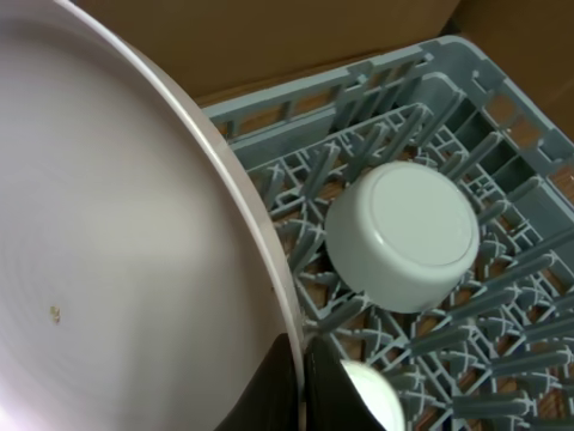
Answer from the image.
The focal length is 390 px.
If the camera rolled a full turn around its lens axis, which side of the image would the rack seen at column 543, row 180 be on, left or right? Format: JSON
=> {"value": "right"}
If this photo were cut into a left photo and a right photo, which one, left or right, would the pale-pink plate seen at column 63, row 240 mostly be missing from? Format: JSON
=> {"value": "right"}
